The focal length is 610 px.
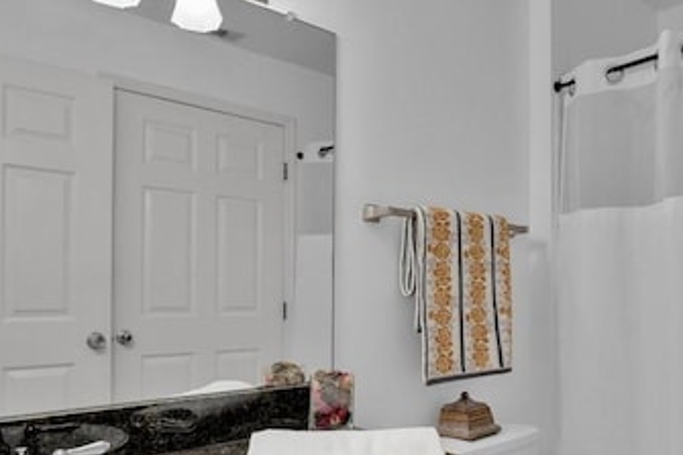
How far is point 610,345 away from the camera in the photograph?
6.30ft

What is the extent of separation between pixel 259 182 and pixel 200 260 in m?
0.24

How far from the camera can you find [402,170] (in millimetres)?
1851

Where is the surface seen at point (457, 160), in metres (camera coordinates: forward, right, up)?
(2.01, 0.39, 0.22)

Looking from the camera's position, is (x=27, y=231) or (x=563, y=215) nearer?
(x=27, y=231)

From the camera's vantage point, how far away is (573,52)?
2.30 meters

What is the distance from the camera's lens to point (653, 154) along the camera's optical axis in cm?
194

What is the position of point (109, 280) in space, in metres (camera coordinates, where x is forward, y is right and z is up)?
(1.35, -0.47, -0.12)

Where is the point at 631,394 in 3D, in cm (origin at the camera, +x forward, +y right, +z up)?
(185, 95, -55)

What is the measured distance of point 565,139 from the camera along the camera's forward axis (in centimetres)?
214

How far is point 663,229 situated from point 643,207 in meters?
0.14

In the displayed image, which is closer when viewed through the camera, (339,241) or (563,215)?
(339,241)

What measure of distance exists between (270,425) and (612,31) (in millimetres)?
2051

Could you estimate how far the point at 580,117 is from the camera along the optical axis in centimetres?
210

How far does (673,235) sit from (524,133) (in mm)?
704

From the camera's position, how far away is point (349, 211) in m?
1.73

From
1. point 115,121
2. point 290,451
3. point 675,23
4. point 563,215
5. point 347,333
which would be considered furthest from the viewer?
point 675,23

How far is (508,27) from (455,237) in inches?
36.2

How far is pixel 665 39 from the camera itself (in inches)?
73.0

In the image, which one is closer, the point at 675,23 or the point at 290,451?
the point at 290,451

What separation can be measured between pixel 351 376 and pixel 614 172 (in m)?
1.16

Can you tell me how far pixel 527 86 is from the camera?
2.27 metres

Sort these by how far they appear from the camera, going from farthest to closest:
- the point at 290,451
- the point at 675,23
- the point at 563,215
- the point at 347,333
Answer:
the point at 675,23 → the point at 563,215 → the point at 347,333 → the point at 290,451
